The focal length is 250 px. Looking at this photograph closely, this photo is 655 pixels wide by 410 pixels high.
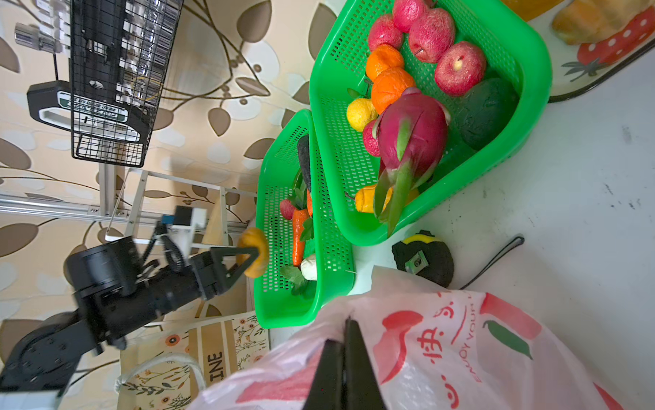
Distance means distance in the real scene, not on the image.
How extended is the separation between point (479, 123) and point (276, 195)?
0.50 meters

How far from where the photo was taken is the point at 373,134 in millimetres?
298

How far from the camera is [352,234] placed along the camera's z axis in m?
0.31

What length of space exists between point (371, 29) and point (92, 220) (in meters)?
0.95

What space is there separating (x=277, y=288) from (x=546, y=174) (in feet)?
1.68

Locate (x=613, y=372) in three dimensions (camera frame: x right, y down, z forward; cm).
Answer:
(22.1, 12.1, 17.8)

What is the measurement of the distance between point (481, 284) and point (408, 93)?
223 mm

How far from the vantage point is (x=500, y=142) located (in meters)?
0.18

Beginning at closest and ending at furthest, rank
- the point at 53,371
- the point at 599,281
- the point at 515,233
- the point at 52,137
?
the point at 599,281 < the point at 515,233 < the point at 53,371 < the point at 52,137

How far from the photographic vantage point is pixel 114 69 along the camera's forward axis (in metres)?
0.34

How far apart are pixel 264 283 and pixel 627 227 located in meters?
0.55

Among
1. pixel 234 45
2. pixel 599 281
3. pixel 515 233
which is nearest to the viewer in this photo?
pixel 599 281

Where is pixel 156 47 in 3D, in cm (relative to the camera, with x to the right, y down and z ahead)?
(-21.4, -18.7, 31.9)

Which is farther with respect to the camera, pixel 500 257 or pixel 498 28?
pixel 500 257

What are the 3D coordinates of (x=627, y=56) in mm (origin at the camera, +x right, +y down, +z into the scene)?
(255, -118, 185)

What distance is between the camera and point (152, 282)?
0.38 meters

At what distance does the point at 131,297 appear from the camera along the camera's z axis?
36.2cm

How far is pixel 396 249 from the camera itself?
1.087ft

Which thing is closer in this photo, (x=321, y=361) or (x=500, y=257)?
(x=321, y=361)

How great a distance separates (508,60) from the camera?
0.664 feet

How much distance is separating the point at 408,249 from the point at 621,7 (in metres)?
0.28

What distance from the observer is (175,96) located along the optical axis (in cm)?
55.0
